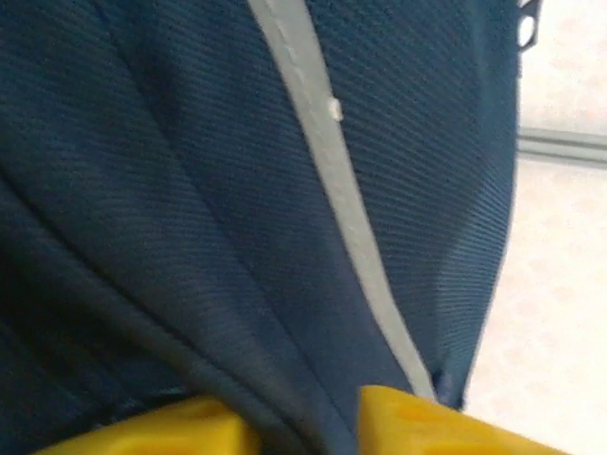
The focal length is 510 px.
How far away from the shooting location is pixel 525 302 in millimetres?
689

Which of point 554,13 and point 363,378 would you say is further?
point 554,13

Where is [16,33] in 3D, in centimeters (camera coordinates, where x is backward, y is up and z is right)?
(-5.5, 2.1, -3.1)

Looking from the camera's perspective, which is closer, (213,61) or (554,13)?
(213,61)

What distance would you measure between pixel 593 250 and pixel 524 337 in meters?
0.15

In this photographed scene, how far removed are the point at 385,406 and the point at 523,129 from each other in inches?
30.02

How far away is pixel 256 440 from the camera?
7.9cm

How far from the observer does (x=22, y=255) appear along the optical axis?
61mm

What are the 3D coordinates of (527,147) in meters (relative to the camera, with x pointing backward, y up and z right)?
(-0.759, 0.118, 0.332)

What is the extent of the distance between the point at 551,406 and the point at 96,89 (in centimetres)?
70.0

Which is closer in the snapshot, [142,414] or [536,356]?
[142,414]

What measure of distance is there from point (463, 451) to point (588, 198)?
0.75 meters

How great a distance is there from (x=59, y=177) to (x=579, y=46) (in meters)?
0.65

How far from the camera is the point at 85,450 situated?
2.59 inches

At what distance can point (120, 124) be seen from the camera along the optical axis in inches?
2.55

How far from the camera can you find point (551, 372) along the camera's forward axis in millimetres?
641

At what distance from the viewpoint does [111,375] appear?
73 mm

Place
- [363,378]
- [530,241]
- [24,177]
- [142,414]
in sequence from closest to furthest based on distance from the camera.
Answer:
1. [24,177]
2. [142,414]
3. [363,378]
4. [530,241]

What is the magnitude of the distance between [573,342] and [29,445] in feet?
2.31

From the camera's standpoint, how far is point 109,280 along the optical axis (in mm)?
65

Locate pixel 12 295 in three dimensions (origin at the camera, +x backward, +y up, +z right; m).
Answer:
(-0.066, -0.009, -0.038)

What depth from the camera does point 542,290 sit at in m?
0.69

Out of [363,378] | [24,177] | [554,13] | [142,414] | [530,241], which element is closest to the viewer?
[24,177]
